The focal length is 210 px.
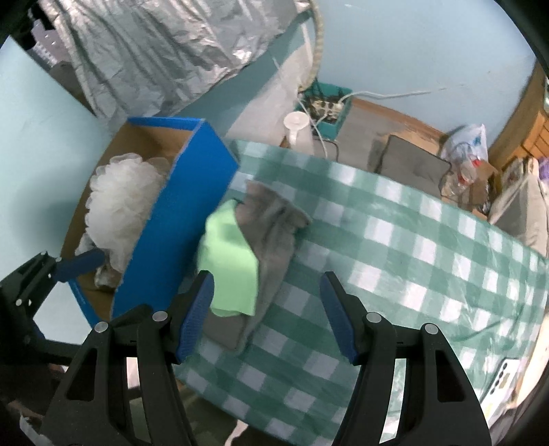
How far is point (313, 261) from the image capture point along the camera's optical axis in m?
0.245

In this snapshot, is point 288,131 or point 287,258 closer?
point 287,258

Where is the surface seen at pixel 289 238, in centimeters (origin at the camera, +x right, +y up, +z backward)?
(2.6, -1.8, -23.0)

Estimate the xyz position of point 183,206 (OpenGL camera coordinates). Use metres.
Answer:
(-0.097, 0.019, -0.236)

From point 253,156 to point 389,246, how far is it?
232 millimetres

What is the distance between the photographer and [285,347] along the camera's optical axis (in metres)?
0.219

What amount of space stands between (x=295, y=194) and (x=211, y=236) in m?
0.121

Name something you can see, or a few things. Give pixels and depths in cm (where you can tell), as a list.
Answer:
- tablecloth [395,240]: 22.2 cm
- green cloth [228,264]: 22.4 cm
- box [185,213]: 24.4 cm
- white plastic bag [470,144]
- power strip [334,108]: 102.9 cm

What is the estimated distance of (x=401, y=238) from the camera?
0.220m

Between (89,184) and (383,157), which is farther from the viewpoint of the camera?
(383,157)

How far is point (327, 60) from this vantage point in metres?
0.880

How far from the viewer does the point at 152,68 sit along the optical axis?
1.106 feet

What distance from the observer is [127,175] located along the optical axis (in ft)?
0.775

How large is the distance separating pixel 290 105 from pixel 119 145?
0.954m

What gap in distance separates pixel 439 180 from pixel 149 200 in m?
0.935

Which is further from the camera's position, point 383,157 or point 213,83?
point 383,157

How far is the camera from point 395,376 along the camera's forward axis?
0.549 ft

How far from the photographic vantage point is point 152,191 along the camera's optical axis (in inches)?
9.89
